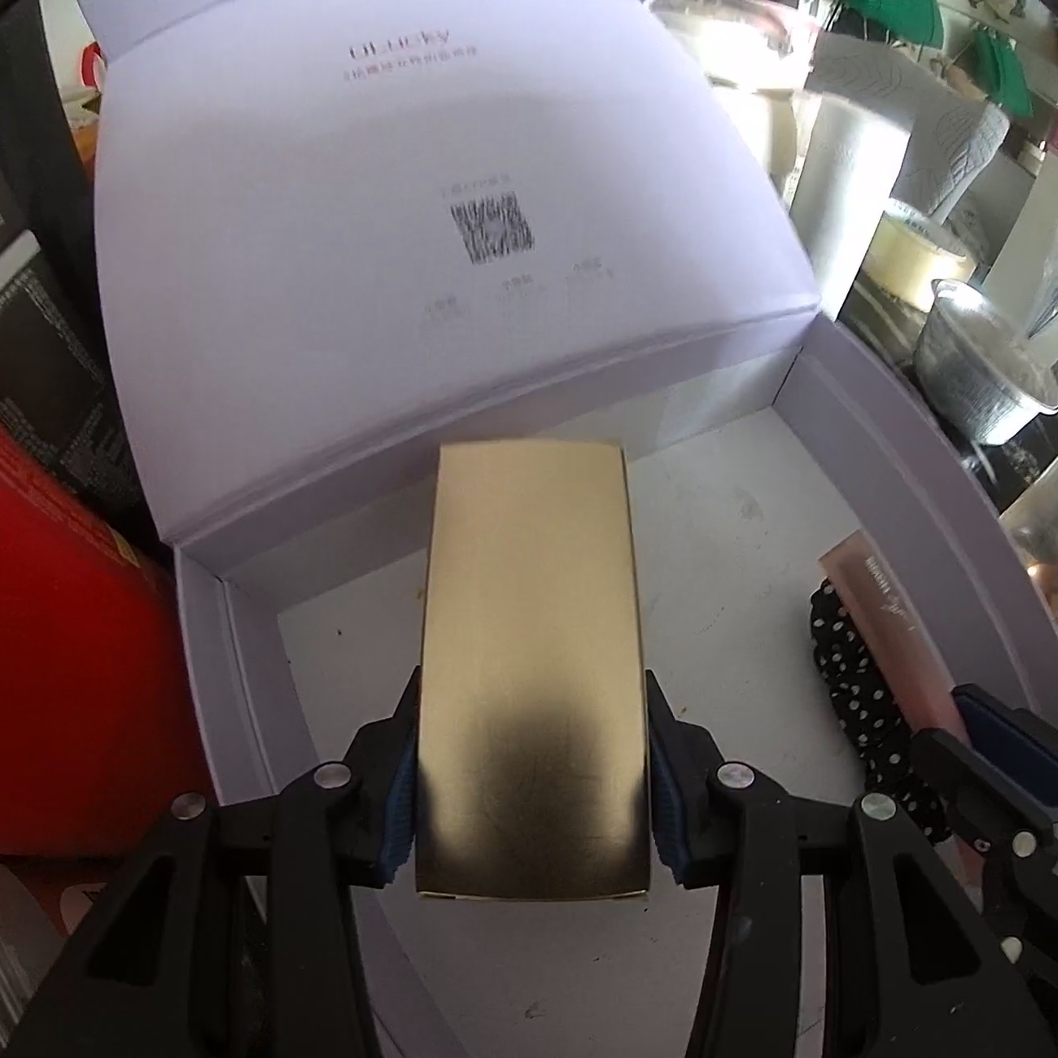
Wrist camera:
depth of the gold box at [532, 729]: 94 mm
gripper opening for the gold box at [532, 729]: 46 mm
